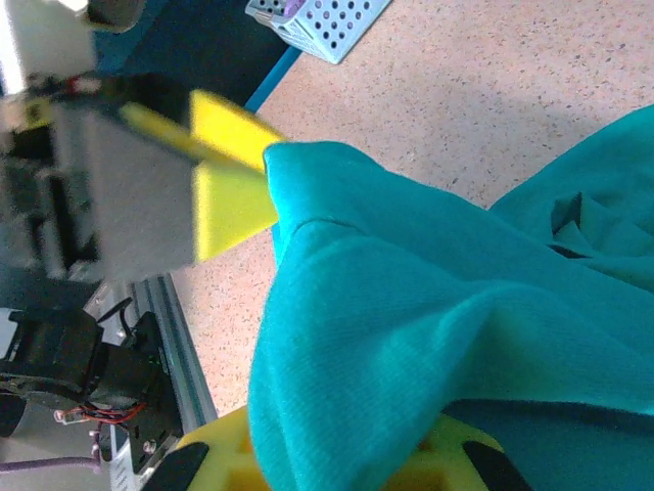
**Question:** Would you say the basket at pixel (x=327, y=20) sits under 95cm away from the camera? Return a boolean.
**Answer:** True

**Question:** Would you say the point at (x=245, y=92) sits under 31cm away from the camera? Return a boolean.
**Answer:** False

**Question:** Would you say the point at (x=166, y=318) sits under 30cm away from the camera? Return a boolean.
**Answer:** False

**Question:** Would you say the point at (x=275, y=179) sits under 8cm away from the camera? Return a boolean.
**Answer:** False

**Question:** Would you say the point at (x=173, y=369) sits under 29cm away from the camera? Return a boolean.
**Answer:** False

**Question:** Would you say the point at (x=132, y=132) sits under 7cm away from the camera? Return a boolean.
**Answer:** False

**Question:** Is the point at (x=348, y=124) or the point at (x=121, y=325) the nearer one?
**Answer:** The point at (x=348, y=124)

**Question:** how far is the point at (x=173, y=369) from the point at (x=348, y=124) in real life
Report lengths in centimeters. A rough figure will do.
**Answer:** Approximately 34cm

